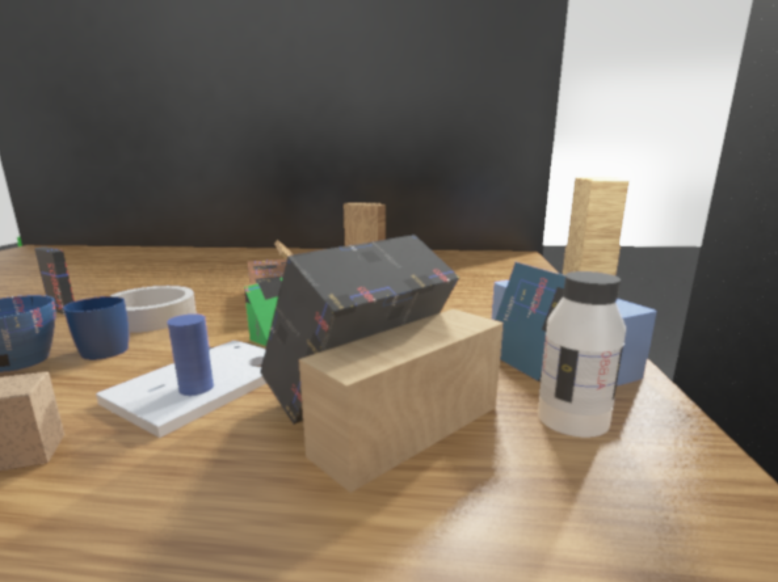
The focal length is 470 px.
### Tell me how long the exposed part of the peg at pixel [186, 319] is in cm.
5.2

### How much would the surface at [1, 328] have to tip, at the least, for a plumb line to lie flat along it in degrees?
8

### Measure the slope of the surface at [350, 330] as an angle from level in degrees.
61

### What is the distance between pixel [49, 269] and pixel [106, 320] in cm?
18.4

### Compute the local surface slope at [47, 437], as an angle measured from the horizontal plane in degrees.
89

